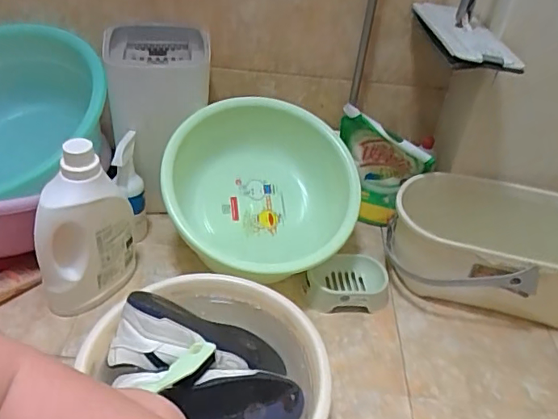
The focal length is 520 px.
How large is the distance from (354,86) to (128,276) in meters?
0.64

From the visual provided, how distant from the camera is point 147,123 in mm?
1088

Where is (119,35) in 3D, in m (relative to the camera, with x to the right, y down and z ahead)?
(-0.323, -0.352, 1.022)

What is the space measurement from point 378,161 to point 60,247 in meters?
0.67

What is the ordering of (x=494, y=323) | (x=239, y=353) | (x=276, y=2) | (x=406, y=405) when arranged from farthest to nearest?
(x=276, y=2) → (x=494, y=323) → (x=406, y=405) → (x=239, y=353)

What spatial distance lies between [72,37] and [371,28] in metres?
0.62

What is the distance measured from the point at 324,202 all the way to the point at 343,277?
15.6 cm

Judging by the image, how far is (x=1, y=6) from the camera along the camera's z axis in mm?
1064

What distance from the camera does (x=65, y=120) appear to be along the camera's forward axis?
1.06 m

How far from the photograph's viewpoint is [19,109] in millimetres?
1005

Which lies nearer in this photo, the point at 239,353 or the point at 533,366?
the point at 239,353

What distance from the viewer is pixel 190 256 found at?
1.08m

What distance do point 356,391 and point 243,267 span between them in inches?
11.04

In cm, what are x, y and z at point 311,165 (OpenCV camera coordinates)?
(6.4, -9.0, 103.9)

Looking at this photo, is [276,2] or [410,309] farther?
[276,2]

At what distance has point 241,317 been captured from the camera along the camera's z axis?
0.86 metres

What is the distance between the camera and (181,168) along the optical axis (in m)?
1.04

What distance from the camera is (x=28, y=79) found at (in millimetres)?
992

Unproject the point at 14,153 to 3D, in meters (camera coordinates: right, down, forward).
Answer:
(-0.532, -0.112, 1.024)

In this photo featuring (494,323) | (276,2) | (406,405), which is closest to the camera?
(406,405)

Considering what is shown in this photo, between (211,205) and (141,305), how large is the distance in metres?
0.35

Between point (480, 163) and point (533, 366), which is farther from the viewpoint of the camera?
point (480, 163)

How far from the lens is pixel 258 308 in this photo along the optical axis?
0.86 metres
